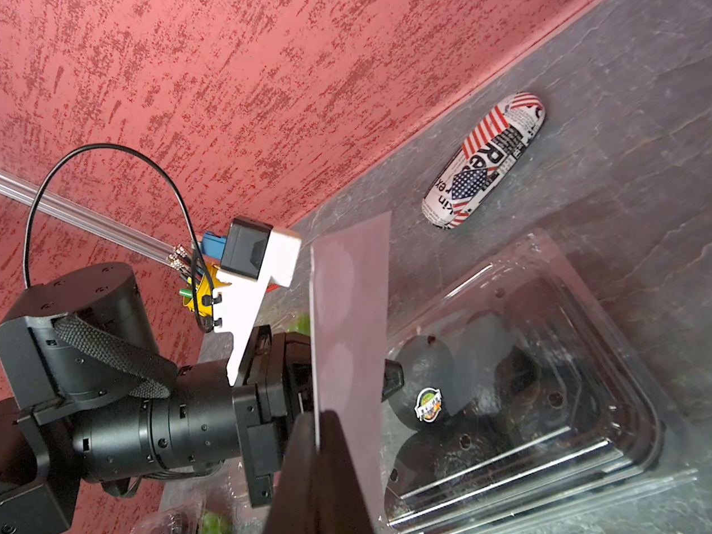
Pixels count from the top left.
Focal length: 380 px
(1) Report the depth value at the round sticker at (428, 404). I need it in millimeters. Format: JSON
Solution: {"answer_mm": 275}
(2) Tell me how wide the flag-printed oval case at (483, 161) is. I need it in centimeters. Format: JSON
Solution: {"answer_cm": 5.7}
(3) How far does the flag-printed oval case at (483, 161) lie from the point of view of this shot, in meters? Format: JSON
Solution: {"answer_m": 0.398}
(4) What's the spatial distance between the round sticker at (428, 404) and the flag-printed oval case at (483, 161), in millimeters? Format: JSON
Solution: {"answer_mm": 241}
